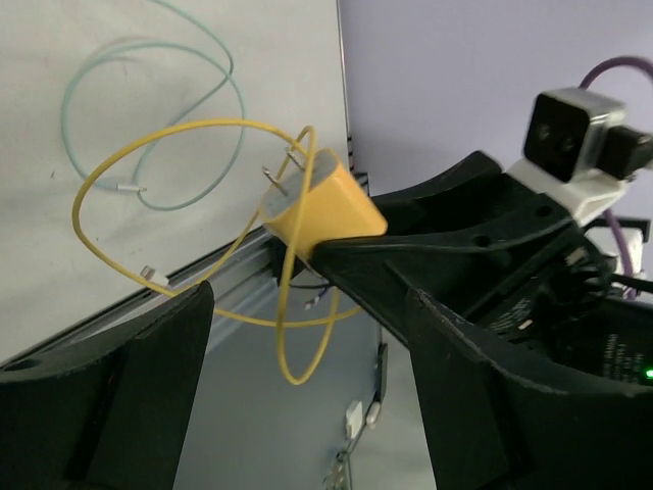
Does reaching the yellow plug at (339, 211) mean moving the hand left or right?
right
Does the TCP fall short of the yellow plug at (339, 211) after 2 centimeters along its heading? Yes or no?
yes
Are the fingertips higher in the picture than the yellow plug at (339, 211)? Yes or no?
no
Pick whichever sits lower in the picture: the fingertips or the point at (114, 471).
the point at (114, 471)
